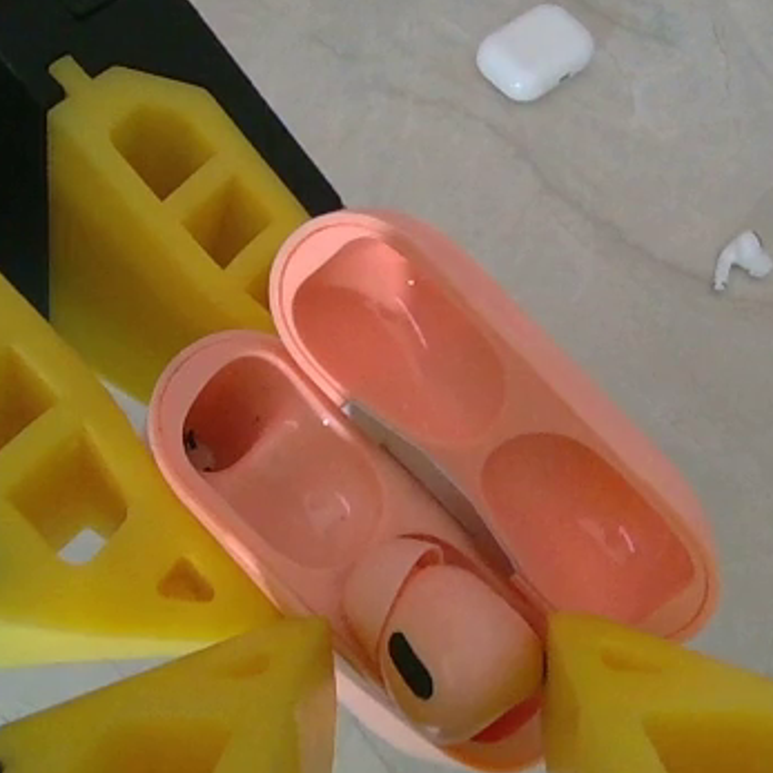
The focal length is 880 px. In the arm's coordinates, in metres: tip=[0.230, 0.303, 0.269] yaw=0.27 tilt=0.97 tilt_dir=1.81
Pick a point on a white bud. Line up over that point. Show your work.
White bud: at (738, 259)
Where the gripper would land: (433, 662)
Offset right in the picture ≈ 0.157 m
Offset up in the picture ≈ 0.214 m
Picture right, in the arm's axes = (cos(yaw), sin(yaw)) = (cos(0.27), sin(0.27)) = (0.964, 0.267)
Picture up, in the arm's axes = (-sin(yaw), cos(yaw)) = (-0.267, 0.964)
Move = offset right × picture right + offset up × picture up = 0.157 × (0.964, 0.267) + 0.214 × (-0.267, 0.964) = (0.094, 0.248) m
Goal = tip + move = (0.230, 0.303) + (0.094, 0.248) = (0.324, 0.551) m
Length of the move = √(0.094² + 0.248²) = 0.265 m
Lined up before the move (within 0.02 m)? 0.265 ≥ 0.02, so no
